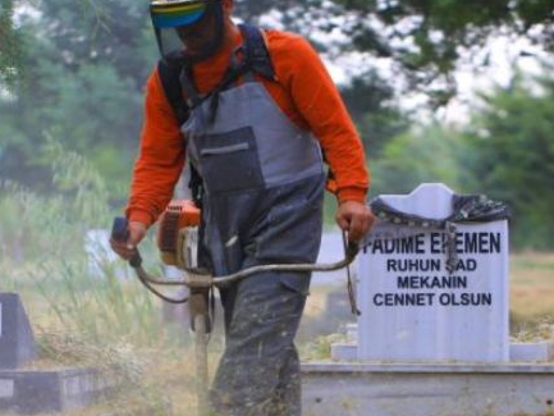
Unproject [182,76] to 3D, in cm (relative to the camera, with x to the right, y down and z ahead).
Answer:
(-38, -53, 641)

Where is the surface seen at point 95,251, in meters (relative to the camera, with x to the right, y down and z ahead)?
(-1.29, 0.31, 11.18)

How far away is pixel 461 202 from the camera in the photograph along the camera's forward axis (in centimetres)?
794

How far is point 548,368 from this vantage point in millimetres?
7634

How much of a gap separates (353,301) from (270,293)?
114 cm

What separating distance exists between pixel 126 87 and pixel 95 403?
11.2 m

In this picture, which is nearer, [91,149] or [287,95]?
[287,95]

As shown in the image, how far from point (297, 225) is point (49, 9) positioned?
13170mm

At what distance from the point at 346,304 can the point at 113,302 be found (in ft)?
22.9

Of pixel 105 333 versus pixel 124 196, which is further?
pixel 124 196

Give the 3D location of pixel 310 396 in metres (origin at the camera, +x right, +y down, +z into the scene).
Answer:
(0.16, 0.92, 7.78)

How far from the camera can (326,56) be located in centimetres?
1877

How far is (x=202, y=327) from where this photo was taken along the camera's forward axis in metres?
6.50

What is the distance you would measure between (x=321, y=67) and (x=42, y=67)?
520 inches

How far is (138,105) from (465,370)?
1188cm

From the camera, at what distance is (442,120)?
716 inches

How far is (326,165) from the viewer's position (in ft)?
21.7

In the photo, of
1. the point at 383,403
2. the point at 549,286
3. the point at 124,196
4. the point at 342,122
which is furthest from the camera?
the point at 549,286

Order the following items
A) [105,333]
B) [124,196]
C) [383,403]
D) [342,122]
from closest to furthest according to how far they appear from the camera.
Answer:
[342,122] < [383,403] < [105,333] < [124,196]

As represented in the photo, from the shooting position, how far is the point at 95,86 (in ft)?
62.5

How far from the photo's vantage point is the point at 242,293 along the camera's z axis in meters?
6.30

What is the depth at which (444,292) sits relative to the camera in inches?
313

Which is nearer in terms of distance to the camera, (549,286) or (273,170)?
(273,170)
